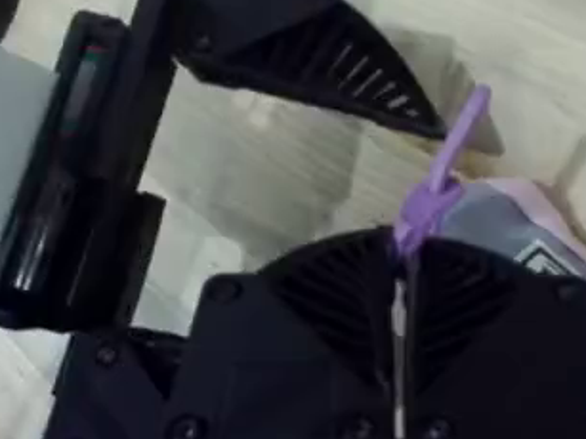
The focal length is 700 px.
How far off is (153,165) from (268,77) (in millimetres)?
178

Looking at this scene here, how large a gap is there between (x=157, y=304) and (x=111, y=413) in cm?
17.4

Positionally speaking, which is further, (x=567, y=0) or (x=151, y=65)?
(x=567, y=0)

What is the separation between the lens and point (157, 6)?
23.0cm

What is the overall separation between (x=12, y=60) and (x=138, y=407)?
0.364ft

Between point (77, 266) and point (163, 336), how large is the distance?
0.036 m

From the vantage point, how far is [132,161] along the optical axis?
24.3 centimetres

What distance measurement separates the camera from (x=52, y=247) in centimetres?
23.0

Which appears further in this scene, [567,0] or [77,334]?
[567,0]

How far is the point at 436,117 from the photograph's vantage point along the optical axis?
0.250 m

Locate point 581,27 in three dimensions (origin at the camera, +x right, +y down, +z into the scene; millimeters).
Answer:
(123, -82, 283)

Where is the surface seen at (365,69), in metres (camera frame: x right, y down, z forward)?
(0.026, -0.053, 0.245)

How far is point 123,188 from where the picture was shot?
9.65 inches

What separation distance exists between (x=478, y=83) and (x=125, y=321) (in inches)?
7.05

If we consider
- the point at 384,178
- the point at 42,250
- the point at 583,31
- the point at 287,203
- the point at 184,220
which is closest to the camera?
the point at 42,250

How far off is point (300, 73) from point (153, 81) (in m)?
0.049

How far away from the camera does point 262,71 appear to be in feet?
0.804

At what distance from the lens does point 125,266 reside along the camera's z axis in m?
0.263

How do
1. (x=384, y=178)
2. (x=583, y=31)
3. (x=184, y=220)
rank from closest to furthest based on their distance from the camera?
(x=583, y=31)
(x=384, y=178)
(x=184, y=220)

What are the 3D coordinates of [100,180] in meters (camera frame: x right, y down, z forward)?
(-0.060, -0.013, 0.230)

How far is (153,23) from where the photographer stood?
0.229 m

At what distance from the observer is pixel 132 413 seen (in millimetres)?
227

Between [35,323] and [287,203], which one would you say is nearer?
[35,323]
